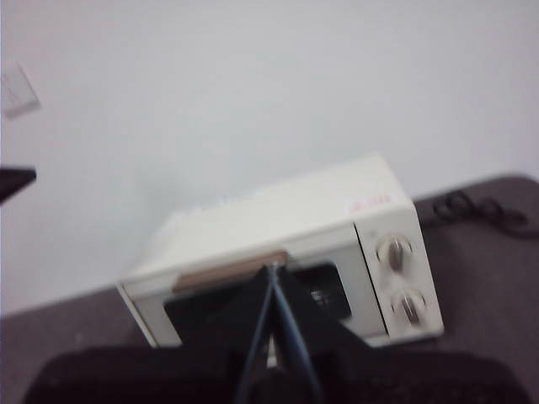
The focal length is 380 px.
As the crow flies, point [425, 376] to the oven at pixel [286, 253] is 366 mm.
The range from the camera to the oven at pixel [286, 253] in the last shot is 419 mm.
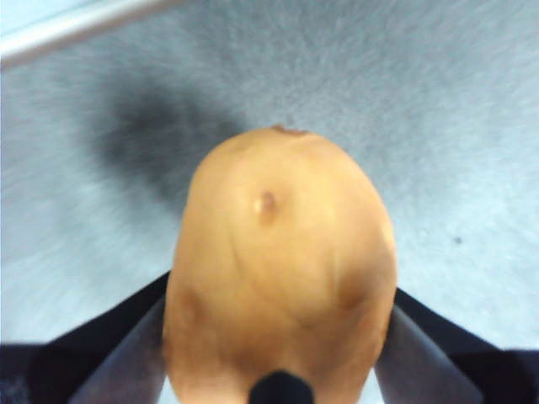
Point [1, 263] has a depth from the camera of 151 mm.
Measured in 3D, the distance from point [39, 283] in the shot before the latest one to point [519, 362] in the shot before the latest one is 1011 mm.
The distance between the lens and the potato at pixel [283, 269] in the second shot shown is 77 mm.
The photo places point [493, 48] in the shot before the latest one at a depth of 730 mm.
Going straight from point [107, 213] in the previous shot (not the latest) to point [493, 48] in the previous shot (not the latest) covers 880 mm.
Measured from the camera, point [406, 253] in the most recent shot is 164 mm away.
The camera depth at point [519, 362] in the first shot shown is 415 mm.
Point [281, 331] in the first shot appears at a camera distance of 108 mm.
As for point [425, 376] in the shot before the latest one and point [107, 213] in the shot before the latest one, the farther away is point [107, 213] in the shot before the latest one.
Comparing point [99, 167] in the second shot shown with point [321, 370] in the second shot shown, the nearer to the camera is point [321, 370] in the second shot shown.
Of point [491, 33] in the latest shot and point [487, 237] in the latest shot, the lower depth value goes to point [491, 33] in the latest shot.
